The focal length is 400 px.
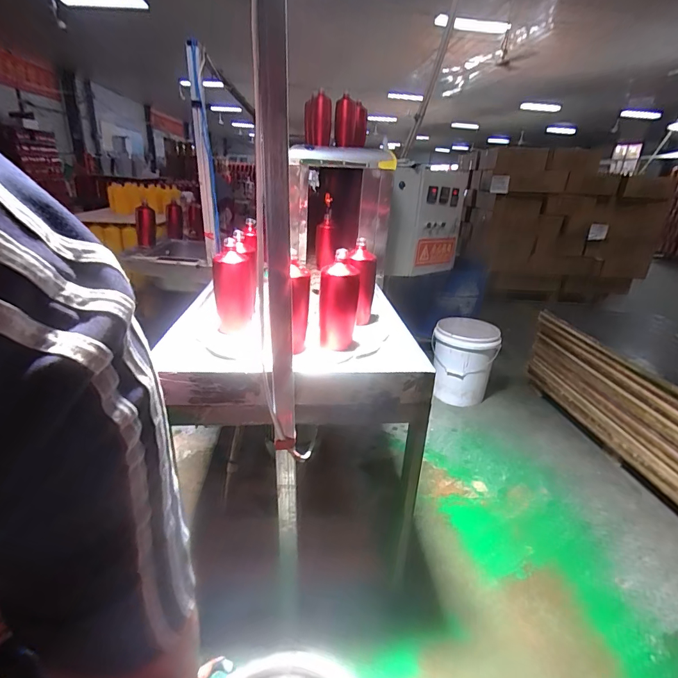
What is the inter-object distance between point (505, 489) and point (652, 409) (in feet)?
1.92

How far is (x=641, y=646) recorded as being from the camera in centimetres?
98.0

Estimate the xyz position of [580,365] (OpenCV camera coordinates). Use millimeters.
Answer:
(1072, 118, 1788)

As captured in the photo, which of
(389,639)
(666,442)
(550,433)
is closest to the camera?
(389,639)

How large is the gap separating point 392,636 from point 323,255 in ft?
3.81

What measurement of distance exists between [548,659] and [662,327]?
1599mm

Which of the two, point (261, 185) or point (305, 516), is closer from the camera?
point (261, 185)

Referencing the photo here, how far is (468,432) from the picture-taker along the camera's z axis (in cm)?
178.8

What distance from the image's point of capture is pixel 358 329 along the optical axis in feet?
3.25

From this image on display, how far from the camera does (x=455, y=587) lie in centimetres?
111.0

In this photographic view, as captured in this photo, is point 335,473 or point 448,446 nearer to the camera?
point 335,473

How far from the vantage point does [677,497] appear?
131.4cm

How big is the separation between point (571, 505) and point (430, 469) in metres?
0.48

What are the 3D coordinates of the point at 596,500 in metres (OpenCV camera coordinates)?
(0.899, 0.565, 1.409)

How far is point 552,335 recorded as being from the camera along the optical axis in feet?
6.41

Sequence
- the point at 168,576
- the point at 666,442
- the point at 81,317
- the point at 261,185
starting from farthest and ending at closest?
the point at 666,442, the point at 261,185, the point at 168,576, the point at 81,317

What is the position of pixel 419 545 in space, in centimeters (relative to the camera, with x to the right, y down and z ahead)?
(24.6, 63.3, 123.5)

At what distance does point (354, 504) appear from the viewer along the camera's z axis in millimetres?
1370

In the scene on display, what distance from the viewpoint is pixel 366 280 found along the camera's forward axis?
0.97 meters

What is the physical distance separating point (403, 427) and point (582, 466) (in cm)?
70.1

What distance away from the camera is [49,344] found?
0.475 ft

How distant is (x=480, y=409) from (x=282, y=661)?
4.764ft

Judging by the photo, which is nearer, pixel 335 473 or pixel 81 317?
pixel 81 317
